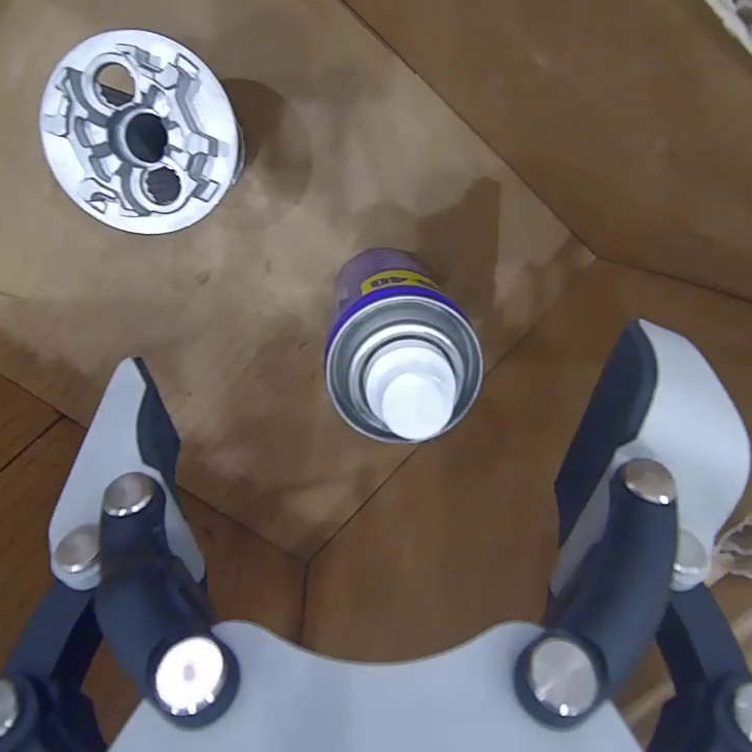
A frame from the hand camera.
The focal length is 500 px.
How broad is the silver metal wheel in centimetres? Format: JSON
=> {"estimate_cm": 5.9}
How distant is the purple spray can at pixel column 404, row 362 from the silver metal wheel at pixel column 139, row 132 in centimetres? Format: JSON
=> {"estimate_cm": 11.0}
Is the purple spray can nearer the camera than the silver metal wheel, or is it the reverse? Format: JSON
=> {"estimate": "purple spray can"}
